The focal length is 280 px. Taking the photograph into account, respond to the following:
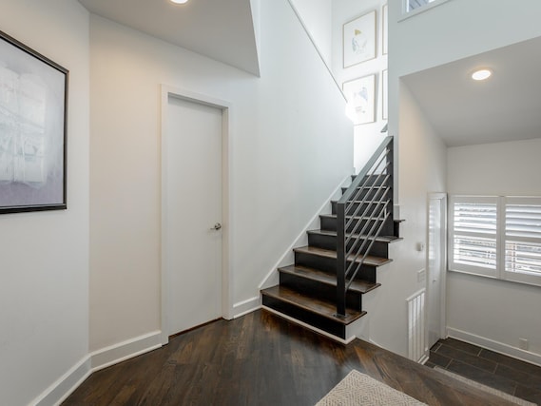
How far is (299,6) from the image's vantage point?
438cm

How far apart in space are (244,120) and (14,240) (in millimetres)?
2012

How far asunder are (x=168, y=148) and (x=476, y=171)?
3.96 metres

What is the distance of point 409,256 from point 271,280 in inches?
60.1

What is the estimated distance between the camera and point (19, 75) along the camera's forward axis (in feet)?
4.51

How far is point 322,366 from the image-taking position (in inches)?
78.8

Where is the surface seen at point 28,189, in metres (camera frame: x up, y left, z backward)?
(0.07, 1.25, -1.45)

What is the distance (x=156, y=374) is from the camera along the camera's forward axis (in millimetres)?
1910

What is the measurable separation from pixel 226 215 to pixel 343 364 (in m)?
1.55

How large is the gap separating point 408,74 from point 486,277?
2.86 m

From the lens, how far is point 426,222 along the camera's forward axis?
136 inches

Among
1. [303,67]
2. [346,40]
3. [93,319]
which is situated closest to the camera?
[93,319]

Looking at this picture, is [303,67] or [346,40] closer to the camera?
[303,67]

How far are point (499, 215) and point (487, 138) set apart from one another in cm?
99

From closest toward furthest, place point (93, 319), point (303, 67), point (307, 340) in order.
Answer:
1. point (93, 319)
2. point (307, 340)
3. point (303, 67)

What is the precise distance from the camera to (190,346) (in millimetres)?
2244

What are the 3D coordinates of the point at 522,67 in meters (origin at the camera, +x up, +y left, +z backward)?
(1.14, -2.12, -2.40)

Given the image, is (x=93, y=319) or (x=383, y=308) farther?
(x=383, y=308)

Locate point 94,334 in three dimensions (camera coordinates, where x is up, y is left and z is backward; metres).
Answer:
(-0.90, 1.20, -1.92)

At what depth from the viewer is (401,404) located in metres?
1.63

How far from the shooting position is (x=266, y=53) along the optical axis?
2.98 metres

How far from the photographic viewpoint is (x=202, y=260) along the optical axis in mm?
2598

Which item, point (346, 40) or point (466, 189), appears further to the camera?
point (346, 40)
